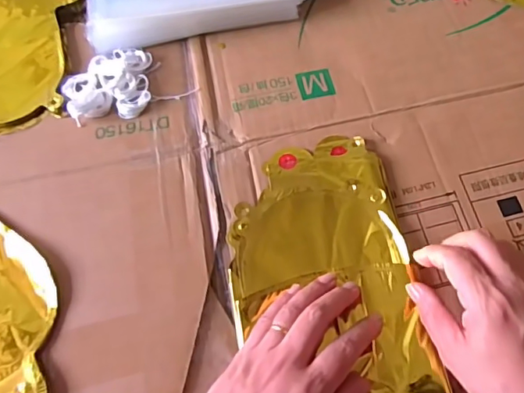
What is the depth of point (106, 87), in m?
0.461
